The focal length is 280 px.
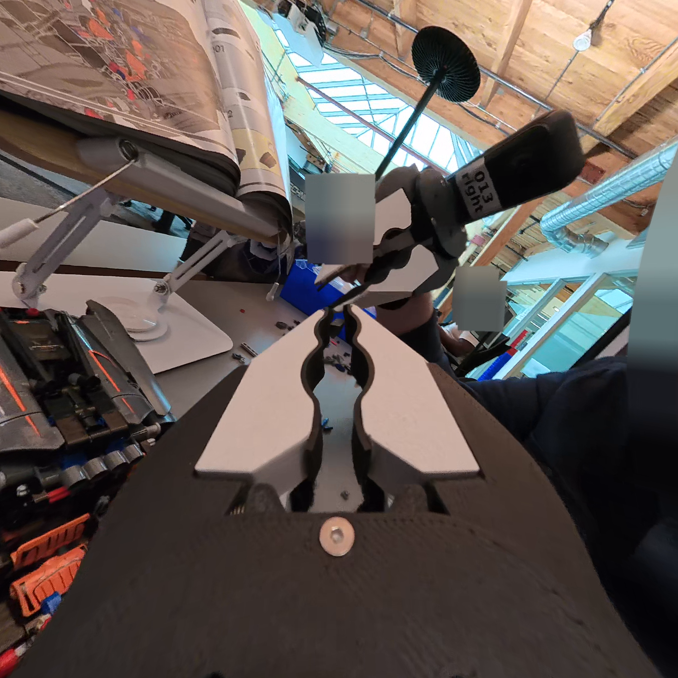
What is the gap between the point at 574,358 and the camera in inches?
158.13

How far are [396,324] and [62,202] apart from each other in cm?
274.0

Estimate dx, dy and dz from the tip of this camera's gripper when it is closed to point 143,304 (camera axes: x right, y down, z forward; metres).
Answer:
(-0.243, -0.027, 0.202)

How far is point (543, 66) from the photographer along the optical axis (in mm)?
2937

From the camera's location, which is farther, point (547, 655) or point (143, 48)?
point (143, 48)

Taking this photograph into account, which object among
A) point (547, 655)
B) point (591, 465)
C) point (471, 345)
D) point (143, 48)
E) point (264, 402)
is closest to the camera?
point (547, 655)

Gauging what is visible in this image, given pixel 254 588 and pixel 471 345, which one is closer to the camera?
pixel 254 588

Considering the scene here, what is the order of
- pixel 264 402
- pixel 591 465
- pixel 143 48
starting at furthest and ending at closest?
pixel 591 465, pixel 143 48, pixel 264 402

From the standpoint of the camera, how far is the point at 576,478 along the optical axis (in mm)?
317

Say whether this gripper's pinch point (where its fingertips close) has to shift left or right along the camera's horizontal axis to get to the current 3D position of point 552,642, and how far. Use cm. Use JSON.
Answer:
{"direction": "right", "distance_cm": 2.9}

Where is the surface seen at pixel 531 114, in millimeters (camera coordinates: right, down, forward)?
(2319, -2692, 3418)

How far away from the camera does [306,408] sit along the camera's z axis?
3.09 inches

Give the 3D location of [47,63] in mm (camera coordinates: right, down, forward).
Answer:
(-134, -127, 131)

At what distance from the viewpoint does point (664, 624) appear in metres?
0.22

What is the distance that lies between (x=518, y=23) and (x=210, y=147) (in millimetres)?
3966

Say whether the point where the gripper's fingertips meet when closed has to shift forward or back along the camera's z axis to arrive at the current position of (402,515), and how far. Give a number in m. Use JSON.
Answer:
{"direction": "back", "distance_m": 0.100}

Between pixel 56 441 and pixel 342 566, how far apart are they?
0.14m

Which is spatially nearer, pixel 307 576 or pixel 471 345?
pixel 307 576

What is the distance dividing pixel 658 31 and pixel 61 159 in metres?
3.95

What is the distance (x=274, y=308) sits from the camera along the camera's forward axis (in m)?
0.63

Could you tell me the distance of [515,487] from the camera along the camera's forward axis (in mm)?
60

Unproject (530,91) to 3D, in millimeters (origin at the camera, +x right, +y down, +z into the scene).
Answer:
(2211, -2864, 3289)

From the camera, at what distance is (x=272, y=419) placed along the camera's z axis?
7.5 centimetres

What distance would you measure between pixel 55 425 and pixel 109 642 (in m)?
0.13

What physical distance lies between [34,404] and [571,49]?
171.61 inches

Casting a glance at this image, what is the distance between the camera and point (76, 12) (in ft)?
0.47

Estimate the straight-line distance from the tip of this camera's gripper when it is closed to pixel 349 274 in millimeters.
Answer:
125
